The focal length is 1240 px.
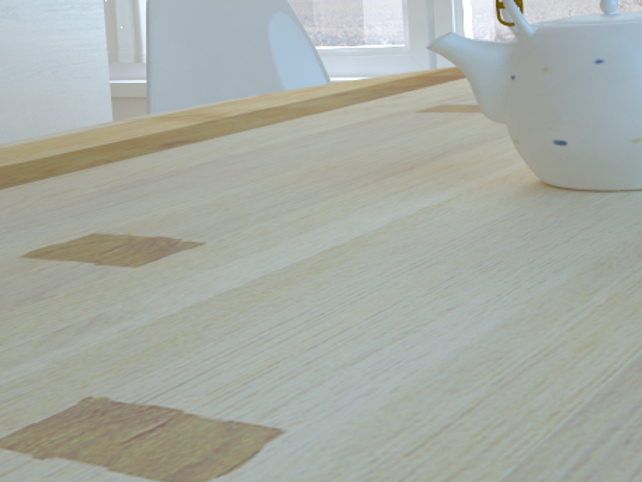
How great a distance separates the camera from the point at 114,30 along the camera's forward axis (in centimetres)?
418

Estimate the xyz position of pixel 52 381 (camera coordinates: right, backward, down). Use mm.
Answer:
(-104, -494, 54)

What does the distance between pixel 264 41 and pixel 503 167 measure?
1.31 m

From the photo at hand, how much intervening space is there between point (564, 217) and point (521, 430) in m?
0.34

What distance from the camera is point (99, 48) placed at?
2991 millimetres

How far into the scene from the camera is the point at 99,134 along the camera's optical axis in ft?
4.23

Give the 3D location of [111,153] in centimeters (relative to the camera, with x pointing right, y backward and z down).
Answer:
(-19, -113, -8)

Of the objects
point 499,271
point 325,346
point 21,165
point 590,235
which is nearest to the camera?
point 325,346

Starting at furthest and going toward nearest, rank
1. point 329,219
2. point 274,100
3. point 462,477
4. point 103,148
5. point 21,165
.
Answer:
point 274,100 → point 103,148 → point 21,165 → point 329,219 → point 462,477

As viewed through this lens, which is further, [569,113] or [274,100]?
[274,100]

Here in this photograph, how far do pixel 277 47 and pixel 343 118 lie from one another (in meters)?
0.93

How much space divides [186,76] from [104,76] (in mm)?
1005

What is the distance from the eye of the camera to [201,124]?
132 cm

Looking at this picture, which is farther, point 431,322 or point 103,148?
point 103,148

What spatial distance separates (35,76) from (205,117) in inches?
61.2

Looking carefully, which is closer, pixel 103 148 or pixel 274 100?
pixel 103 148

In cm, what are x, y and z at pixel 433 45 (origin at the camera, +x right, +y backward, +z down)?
(7, -81, -13)

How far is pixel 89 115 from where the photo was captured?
9.78 feet

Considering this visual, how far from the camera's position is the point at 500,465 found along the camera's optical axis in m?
0.38

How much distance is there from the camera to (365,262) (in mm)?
652

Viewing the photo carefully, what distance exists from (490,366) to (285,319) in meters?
0.11

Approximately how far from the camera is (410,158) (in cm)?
99

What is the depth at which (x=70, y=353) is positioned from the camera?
1.74ft
